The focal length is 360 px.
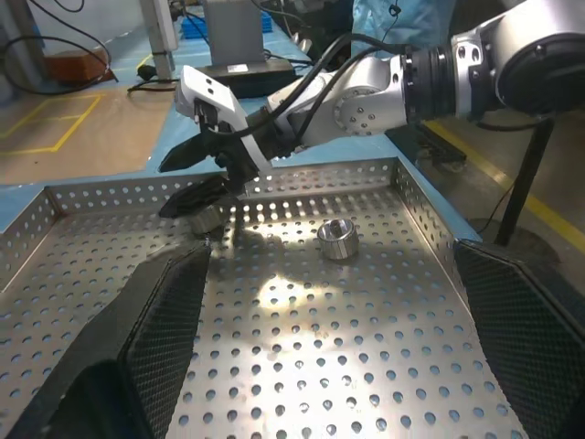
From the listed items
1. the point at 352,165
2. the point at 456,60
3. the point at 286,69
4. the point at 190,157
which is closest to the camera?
the point at 456,60

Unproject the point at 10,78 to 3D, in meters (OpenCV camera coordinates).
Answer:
(-0.604, -0.311, 0.741)

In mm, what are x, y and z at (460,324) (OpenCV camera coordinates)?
(119, 72, 256)

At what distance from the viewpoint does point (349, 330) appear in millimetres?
258

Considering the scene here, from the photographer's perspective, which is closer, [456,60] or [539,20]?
[539,20]

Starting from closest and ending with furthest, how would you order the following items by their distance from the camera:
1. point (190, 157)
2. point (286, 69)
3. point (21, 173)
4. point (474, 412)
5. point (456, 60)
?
point (474, 412) < point (456, 60) < point (190, 157) < point (21, 173) < point (286, 69)

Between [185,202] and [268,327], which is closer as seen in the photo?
[268,327]

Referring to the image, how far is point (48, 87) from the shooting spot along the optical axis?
0.81 m

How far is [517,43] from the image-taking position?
23.0cm

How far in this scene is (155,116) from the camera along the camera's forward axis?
2.095 feet

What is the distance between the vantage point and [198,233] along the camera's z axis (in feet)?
1.17

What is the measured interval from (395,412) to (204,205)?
24.0cm

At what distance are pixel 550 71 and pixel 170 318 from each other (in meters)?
0.27

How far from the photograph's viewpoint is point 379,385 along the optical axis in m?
0.22

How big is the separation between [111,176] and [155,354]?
0.45 m

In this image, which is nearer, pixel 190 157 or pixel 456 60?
pixel 456 60

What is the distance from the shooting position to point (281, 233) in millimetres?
352

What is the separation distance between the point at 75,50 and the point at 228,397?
929 mm

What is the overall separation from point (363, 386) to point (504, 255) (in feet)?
0.56

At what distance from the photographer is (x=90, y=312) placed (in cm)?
28.1

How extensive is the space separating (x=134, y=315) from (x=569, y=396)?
0.08 meters

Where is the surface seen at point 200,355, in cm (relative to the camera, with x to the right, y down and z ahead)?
(-6.5, 9.1, 24.6)

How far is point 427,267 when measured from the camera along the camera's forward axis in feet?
1.00
